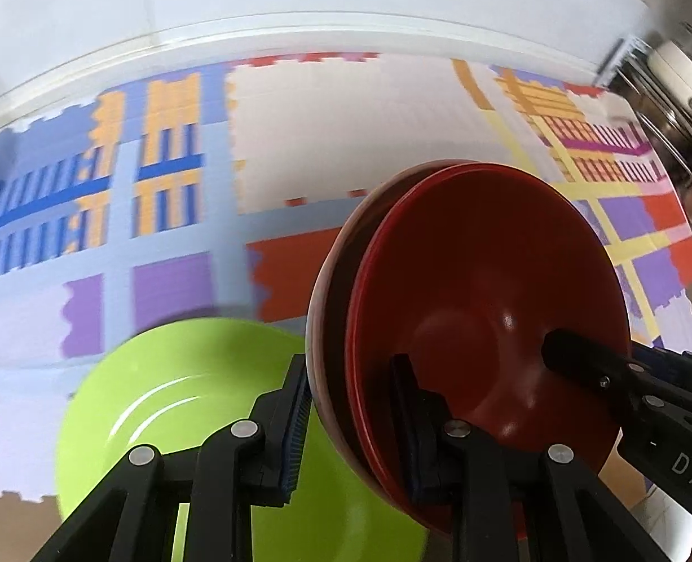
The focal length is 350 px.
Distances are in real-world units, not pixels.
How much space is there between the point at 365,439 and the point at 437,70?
41.1 centimetres

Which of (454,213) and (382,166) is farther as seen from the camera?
(382,166)

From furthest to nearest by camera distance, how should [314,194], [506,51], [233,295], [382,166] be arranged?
[506,51], [382,166], [314,194], [233,295]

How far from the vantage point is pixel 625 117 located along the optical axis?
1.308 feet

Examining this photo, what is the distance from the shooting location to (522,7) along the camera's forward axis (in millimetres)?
309

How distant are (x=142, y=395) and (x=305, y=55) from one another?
350 mm

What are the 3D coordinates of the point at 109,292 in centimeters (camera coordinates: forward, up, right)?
(19.9, -0.9, -16.3)

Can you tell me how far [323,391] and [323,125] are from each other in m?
0.26

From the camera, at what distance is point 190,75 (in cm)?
28.6

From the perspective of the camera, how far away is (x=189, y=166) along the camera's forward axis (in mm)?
250

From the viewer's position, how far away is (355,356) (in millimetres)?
82

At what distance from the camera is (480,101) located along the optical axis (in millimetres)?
347

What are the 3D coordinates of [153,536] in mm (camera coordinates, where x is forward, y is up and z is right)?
(48, -52, -39)

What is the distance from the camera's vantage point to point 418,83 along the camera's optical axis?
33.5 centimetres

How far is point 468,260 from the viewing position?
144 millimetres

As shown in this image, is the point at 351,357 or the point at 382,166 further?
the point at 382,166

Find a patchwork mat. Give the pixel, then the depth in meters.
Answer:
[298,158], 0.267 meters

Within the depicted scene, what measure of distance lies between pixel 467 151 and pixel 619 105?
40.9cm
